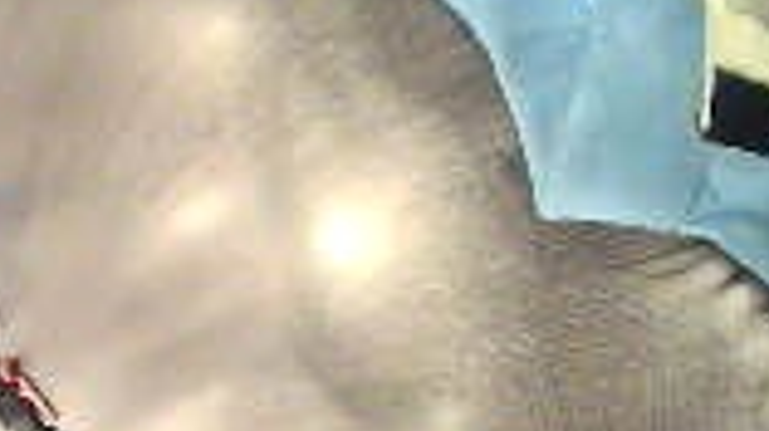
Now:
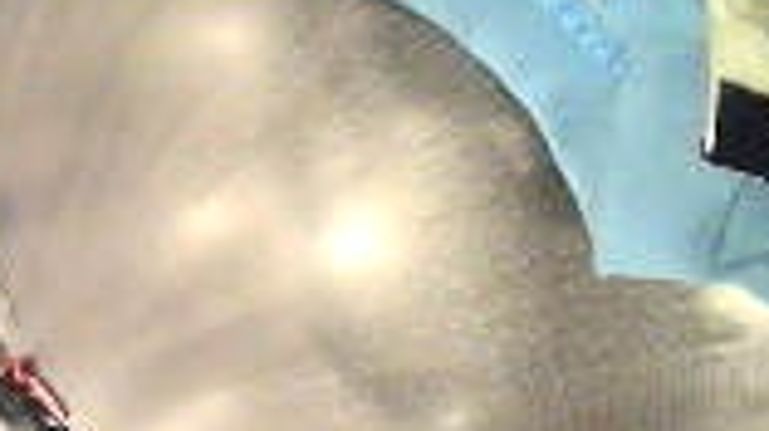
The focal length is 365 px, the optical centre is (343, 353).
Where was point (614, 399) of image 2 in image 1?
[611, 409]
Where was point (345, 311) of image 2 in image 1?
[325, 314]
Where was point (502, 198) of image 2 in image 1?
[489, 193]
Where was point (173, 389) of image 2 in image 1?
[158, 392]
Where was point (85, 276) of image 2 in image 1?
[69, 277]
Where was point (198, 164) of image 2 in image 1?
[172, 160]
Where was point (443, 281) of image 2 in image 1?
[426, 282]
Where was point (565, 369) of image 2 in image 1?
[556, 377]
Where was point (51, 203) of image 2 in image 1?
[34, 202]
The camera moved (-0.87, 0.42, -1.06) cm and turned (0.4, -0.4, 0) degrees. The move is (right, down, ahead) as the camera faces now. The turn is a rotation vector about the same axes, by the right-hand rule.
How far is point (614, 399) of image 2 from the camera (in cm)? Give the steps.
Match in image 1: (611, 409)
Lens distortion: too large to triangulate
Estimated depth ≈ 14.7 cm
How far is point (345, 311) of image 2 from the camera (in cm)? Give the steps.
Match in image 1: (325, 314)
Lens distortion: small
Corrected for the turn = (325, 314) rotated by (-0.4, 0.4, 0) degrees = (328, 317)
Shift in x = 328 − 345 = -17 px
Pixels from centre = 328 − 343 = -15 px
Depth = (focal length × move right − pixels from centre × move ahead) / shift = (365 × (-0.87) − (-15) × (-1.06)) / (-17) = (-317.55 − 15.9) / (-17) = -333.45 / (-17) = 19.6 cm
